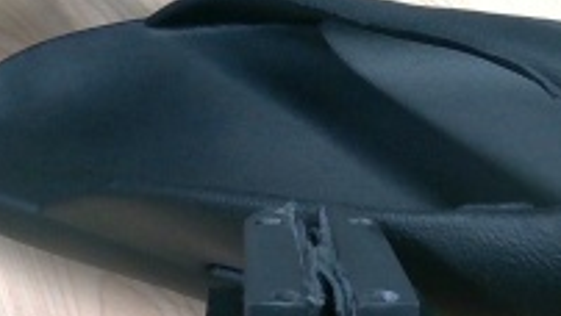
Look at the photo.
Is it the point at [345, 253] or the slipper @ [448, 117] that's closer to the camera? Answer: the point at [345, 253]
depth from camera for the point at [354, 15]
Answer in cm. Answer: 16.7 cm
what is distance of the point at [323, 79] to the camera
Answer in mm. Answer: 170 mm
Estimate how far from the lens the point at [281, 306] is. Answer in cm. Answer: 7.6 cm
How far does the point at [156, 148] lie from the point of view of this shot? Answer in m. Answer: 0.176 m
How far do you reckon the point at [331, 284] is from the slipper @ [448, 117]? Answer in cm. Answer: 6.7 cm
